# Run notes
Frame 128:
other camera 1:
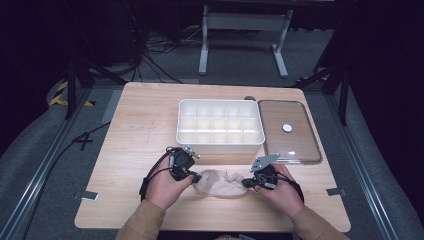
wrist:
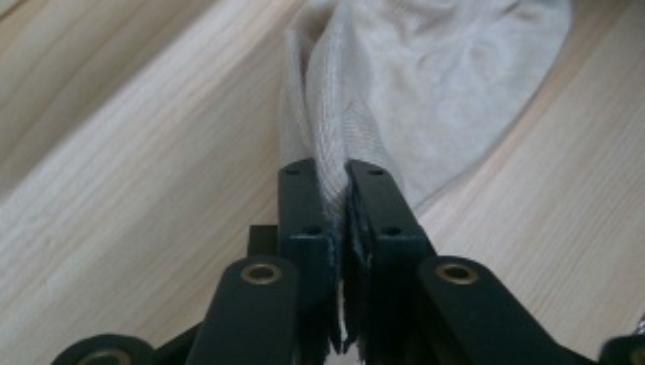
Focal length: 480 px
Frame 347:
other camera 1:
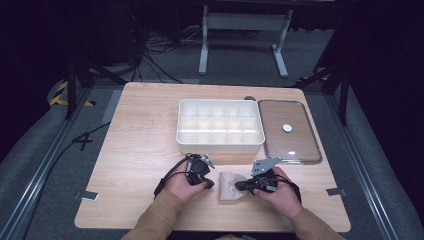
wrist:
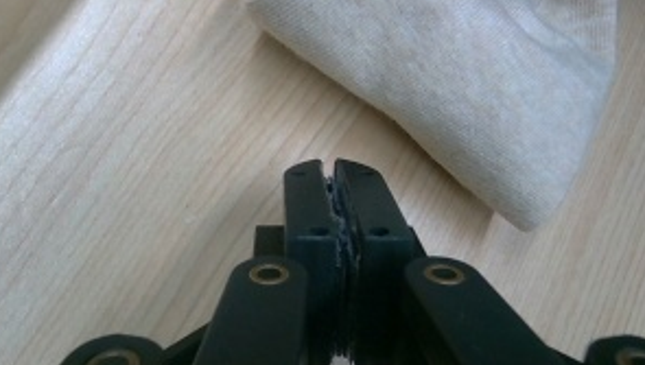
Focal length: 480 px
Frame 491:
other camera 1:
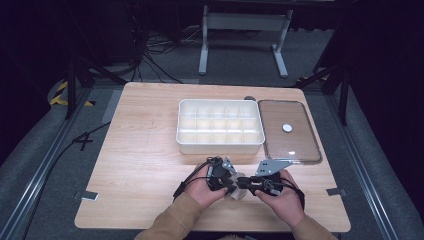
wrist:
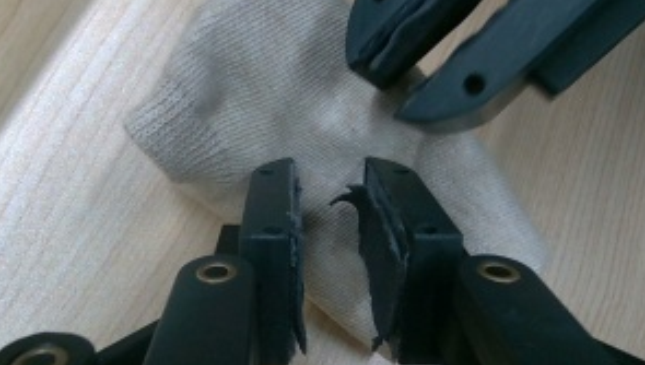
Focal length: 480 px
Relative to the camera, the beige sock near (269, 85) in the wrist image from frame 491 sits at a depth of 3.5 inches.
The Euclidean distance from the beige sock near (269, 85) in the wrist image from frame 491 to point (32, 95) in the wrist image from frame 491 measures 3.1 inches.
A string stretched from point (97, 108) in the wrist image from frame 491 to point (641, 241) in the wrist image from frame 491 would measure 6.6 inches.
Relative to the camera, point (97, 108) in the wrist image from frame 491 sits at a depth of 5.1 inches.
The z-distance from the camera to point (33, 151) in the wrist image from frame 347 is 4.0 inches.
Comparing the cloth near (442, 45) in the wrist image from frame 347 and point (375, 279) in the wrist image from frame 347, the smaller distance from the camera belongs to point (375, 279) in the wrist image from frame 347.
